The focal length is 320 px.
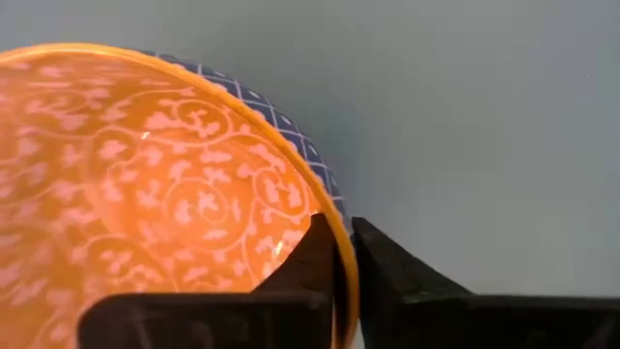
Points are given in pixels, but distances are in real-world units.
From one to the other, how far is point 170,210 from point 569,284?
187 millimetres

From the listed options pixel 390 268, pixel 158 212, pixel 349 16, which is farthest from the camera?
pixel 158 212

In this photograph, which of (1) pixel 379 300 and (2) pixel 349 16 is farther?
(2) pixel 349 16

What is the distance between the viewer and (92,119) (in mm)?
111

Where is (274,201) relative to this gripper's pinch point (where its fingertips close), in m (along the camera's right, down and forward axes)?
(-0.026, -0.008, 0.019)

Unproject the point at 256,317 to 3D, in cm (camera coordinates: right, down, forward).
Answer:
(-0.6, 1.6, 3.5)

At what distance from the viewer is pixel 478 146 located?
12.9cm

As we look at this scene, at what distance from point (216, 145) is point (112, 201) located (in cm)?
4.9

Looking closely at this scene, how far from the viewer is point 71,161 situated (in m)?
0.117

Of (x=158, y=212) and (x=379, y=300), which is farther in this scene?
(x=158, y=212)

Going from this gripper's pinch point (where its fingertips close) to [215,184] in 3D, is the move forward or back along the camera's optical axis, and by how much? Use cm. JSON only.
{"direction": "forward", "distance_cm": 2.3}

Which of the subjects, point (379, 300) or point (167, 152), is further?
point (167, 152)

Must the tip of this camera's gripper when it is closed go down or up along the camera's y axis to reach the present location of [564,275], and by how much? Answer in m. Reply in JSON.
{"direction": "down", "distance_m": 0.028}

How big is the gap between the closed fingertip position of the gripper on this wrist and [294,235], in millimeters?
26

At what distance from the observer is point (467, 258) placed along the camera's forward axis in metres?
0.146

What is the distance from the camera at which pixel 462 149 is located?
5.09 inches

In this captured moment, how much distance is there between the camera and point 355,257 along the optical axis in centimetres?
8.1

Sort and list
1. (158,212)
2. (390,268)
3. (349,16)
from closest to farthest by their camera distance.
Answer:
(390,268)
(349,16)
(158,212)

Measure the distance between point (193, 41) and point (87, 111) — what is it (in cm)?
4.5

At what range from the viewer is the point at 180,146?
12.7 centimetres

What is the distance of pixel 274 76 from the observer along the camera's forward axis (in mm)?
122

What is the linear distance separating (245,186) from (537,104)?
0.120 m

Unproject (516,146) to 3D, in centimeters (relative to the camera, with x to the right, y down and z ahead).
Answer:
(8.3, -1.2, 12.8)

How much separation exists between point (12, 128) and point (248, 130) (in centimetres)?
7.4

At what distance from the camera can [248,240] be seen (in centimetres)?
13.4

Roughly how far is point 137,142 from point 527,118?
155 mm

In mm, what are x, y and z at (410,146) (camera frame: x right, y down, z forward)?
(39, -12, 129)
